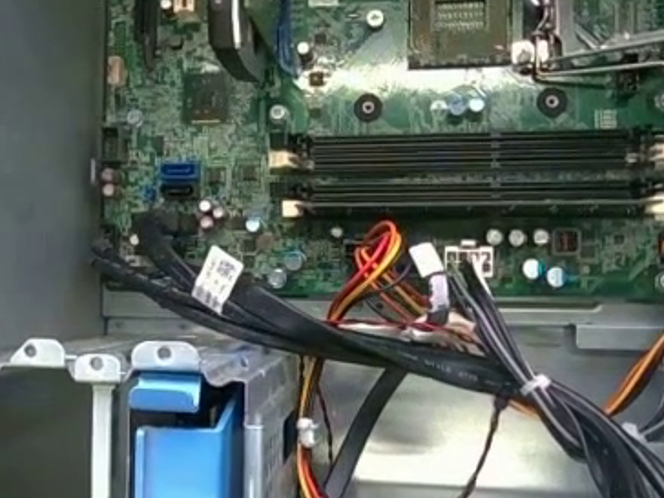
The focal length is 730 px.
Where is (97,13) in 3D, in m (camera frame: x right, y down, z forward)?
(-0.107, -0.107, 0.323)

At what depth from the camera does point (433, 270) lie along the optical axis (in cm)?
24.9

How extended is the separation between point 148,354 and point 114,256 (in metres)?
0.118

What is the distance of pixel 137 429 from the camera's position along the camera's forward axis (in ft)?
0.578

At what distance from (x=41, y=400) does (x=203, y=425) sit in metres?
0.123

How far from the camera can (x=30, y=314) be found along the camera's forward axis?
0.254 meters

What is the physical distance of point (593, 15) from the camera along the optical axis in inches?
12.15

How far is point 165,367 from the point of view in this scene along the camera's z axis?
0.570 ft

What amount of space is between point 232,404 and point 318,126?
0.162m

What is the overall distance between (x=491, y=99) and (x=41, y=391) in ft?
0.716

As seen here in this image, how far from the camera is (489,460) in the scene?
32.0 centimetres

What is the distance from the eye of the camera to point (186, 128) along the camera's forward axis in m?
0.321

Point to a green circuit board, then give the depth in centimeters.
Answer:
(475, 26), 31.3 centimeters

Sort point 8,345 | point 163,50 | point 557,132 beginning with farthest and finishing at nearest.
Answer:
point 163,50 > point 557,132 > point 8,345

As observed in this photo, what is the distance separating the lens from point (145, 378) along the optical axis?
0.175m

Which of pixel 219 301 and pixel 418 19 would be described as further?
pixel 418 19

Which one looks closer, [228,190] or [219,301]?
[219,301]

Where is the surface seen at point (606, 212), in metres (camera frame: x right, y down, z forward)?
(0.109, -0.014, 0.302)
